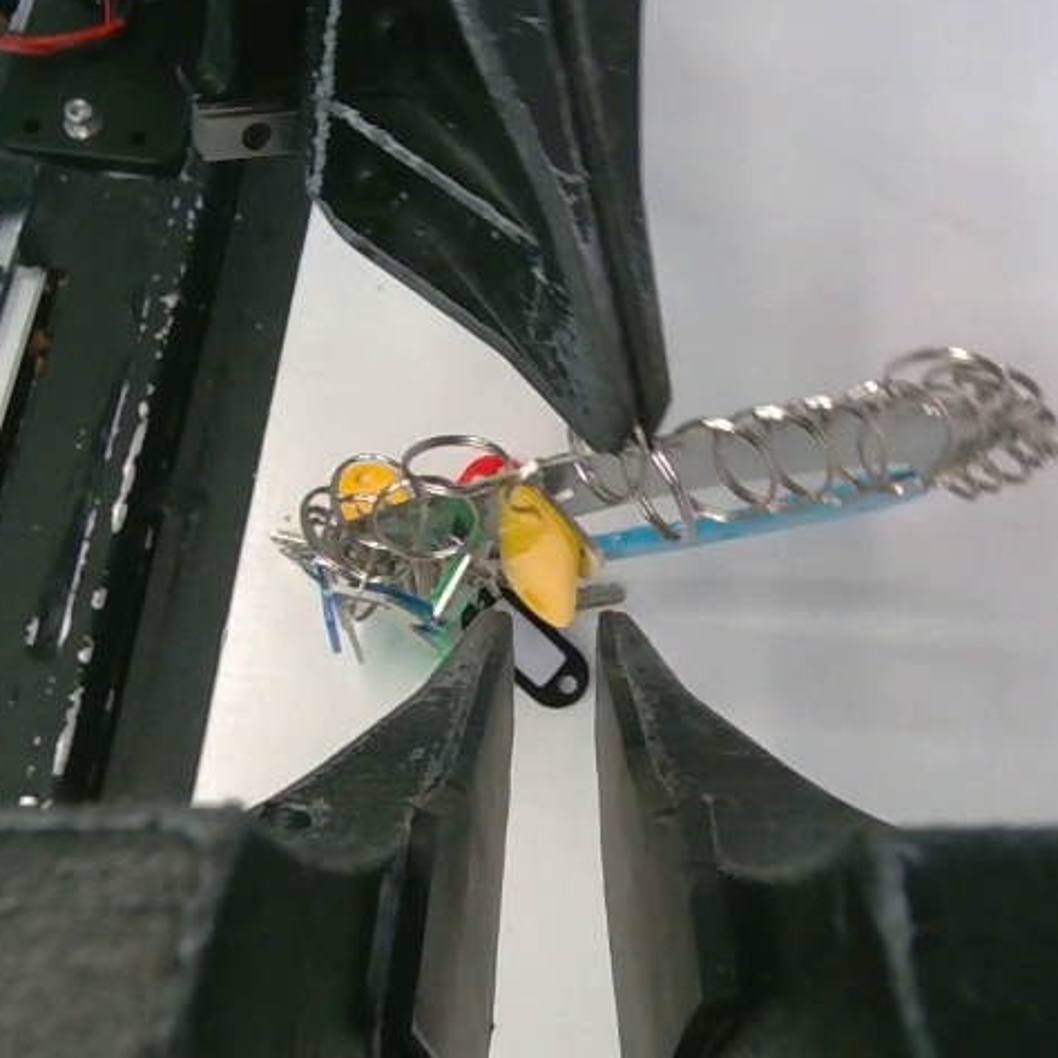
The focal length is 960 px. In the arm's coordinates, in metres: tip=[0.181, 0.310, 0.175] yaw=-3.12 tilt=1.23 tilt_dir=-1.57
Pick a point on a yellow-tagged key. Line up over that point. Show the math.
Yellow-tagged key: pixel (539, 545)
Where the gripper would land: (529, 750)
Gap right in the image ≈ -0.002 m
Gap up in the image ≈ 0.022 m
Image right, in the arm's axes = (cos(yaw), sin(yaw)) = (cos(-3.12), sin(-3.12)) = (-1.000, -0.022)
Image up, in the arm's axes = (-sin(yaw), cos(yaw)) = (0.022, -1.000)
Move = gap right × image right + gap up × image up = -0.002 × (-1.000, -0.022) + 0.022 × (0.022, -1.000) = (0.002, -0.022) m
Goal = tip + move = (0.181, 0.310) + (0.002, -0.022) = (0.183, 0.288) m
Distance to move = √(0.002² + (-0.022)²) = 0.022 m
Lined up to begin with (within 0.02 m)? 0.022 ≥ 0.02, so no
